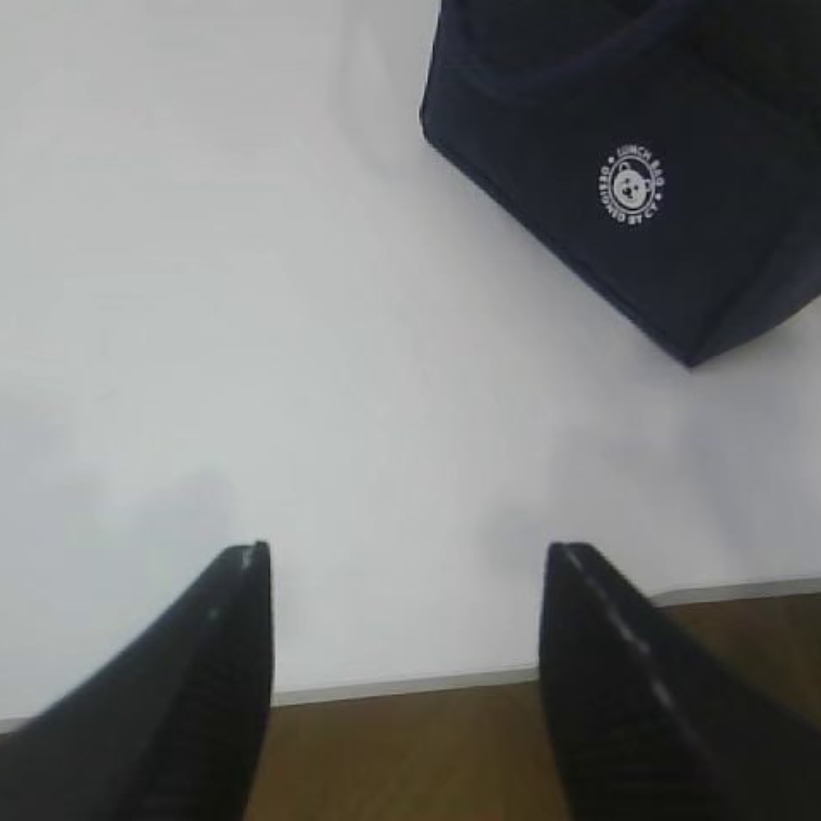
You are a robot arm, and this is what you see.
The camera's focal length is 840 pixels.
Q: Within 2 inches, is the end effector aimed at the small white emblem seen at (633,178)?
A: no
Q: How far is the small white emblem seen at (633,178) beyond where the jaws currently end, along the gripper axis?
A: 10 inches
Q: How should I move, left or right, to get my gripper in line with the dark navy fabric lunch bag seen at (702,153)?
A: right
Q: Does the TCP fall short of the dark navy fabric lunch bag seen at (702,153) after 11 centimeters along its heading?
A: yes
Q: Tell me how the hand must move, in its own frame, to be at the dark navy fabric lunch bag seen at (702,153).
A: 4 inches to the right / 2 inches up / 8 inches forward
